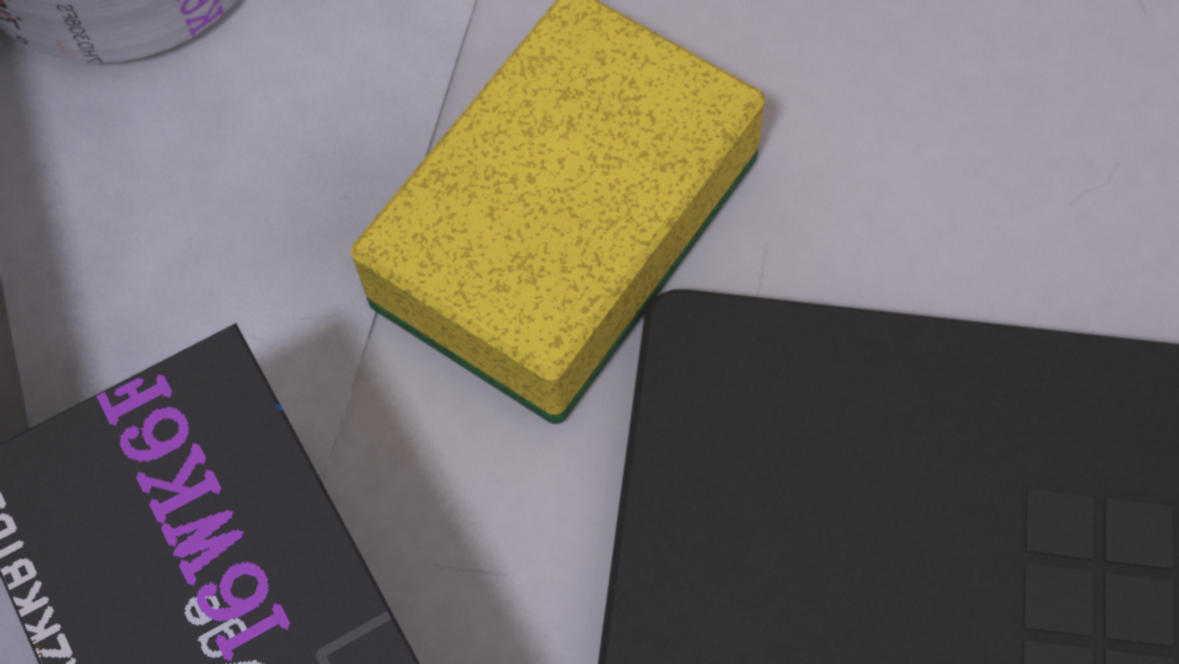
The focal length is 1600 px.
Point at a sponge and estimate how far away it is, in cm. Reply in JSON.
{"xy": [560, 203], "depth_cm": 40.7}
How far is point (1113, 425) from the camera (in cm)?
40.4
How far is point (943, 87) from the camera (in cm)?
46.0
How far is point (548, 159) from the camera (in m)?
0.412
